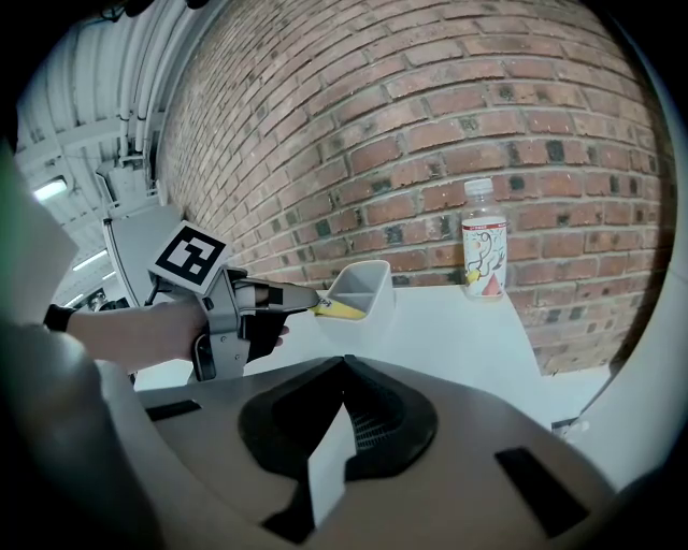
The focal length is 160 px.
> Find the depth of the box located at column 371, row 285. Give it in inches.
11.4 in.
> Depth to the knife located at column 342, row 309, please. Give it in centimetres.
23.1 cm.
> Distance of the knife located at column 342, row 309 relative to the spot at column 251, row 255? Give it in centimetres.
57.3 cm.
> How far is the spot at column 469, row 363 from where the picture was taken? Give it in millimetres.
139 mm.
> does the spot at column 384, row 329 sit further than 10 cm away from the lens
Yes.
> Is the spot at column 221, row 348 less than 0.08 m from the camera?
No.
